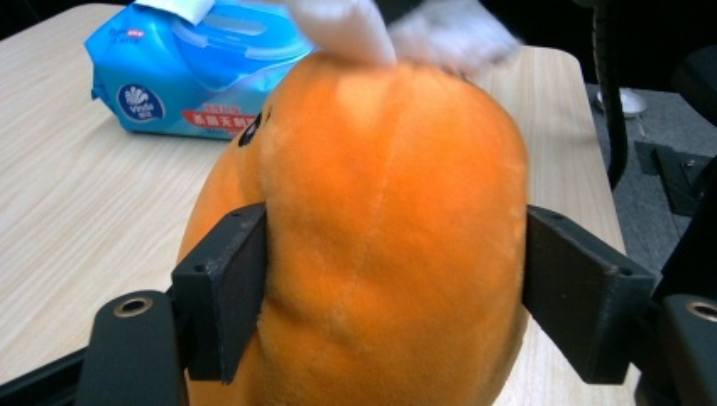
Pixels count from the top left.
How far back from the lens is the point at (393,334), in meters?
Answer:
Roughly 0.072 meters.
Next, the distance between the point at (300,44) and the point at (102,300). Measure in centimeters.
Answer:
My estimate is 19.6 centimeters.
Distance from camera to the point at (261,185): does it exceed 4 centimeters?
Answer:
yes
